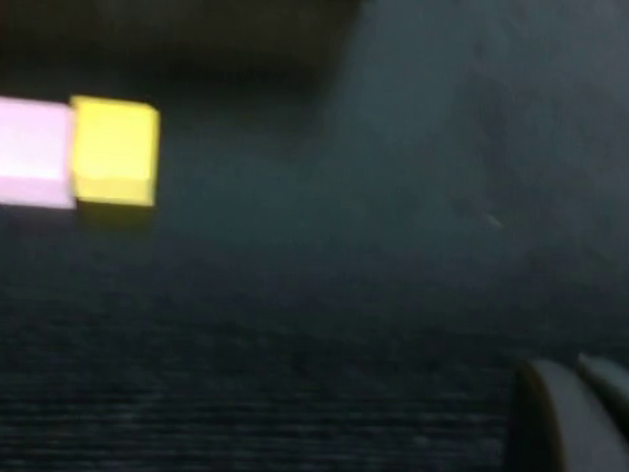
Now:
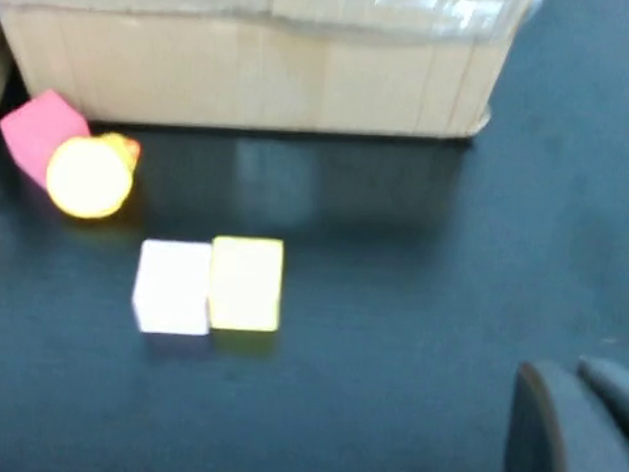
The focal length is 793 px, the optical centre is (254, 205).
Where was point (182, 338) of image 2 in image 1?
[44, 212]
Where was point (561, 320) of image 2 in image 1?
[445, 193]
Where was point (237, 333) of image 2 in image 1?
[109, 206]
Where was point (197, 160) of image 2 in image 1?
out of view
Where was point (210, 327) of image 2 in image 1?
[76, 200]
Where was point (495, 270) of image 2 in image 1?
[385, 138]
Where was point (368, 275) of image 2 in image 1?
[252, 141]
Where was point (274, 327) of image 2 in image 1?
[150, 202]
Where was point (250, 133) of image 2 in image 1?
out of view
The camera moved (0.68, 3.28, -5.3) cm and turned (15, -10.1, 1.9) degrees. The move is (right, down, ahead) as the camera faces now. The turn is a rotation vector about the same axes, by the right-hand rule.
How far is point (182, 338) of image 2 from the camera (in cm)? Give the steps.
Same point in image 1: (44, 212)
Lens distortion: small
Corrected for the turn = (44, 212) rotated by (-15, 10.1, -1.9) degrees = (188, 427)
Disparity in y = 427 − 338 = 89 px
Pixels from centre = 427 − 205 = 222 px
Depth = (focal length × move down − pixels from centre × move ahead) / disparity = (793 × 3.28 − 222 × (-5.3)) / 89 = (2601.04 − (-1176.6)) / 89 = 3777.64 / 89 = 42.4 cm
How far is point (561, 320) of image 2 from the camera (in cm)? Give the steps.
Same point in image 1: (445, 193)
Lens distortion: small
Corrected for the turn = (445, 193) rotated by (-15, 10.1, -1.9) degrees = (614, 402)
Disparity in y = 402 − 320 = 82 px
Pixels from centre = 402 − 205 = 197 px
Depth = (focal length × move down − pixels from centre × move ahead) / disparity = (793 × 3.28 − 197 × (-5.3)) / 82 = (2601.04 − (-1044.1)) / 82 = 3645.14 / 82 = 44.5 cm
